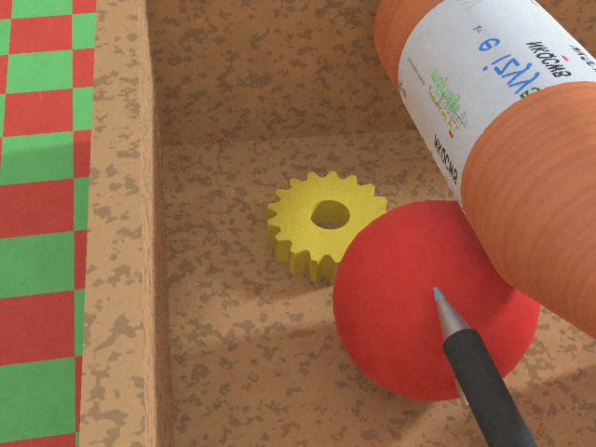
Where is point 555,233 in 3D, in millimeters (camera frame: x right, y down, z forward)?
(64, 2, 222)

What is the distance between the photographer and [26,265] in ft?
1.19

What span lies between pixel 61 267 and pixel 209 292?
6.3cm

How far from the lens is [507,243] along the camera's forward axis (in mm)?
236

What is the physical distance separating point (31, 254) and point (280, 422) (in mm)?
130

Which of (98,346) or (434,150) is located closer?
(98,346)

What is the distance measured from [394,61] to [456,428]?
0.441 feet

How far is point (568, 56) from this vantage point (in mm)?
262

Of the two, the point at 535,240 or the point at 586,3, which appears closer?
the point at 535,240

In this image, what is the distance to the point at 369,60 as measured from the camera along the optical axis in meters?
0.39

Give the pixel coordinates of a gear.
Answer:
[316,209]

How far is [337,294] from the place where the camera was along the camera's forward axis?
300 mm

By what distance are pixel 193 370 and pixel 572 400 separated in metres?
0.14

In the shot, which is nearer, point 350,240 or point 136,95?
point 136,95

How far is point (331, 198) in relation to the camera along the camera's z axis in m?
0.37

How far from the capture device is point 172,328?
0.34 m

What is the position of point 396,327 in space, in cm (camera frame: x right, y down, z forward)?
(3.1, 3.3, 27.8)

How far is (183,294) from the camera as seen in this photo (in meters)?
0.35
